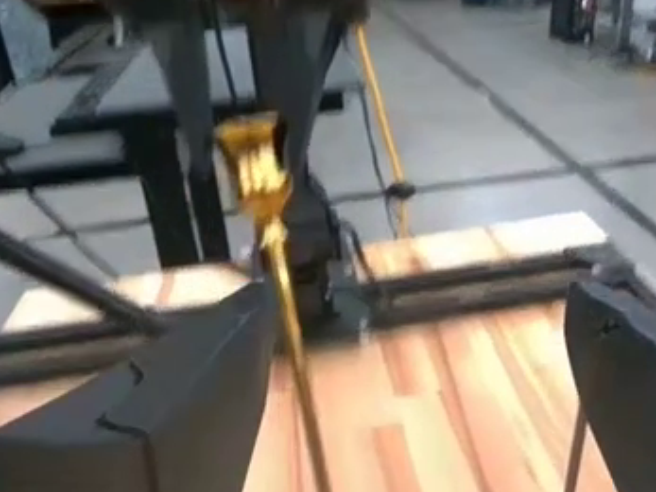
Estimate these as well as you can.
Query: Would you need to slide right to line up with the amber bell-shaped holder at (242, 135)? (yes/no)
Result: No.
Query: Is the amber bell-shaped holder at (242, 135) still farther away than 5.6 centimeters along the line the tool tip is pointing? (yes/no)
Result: Yes.
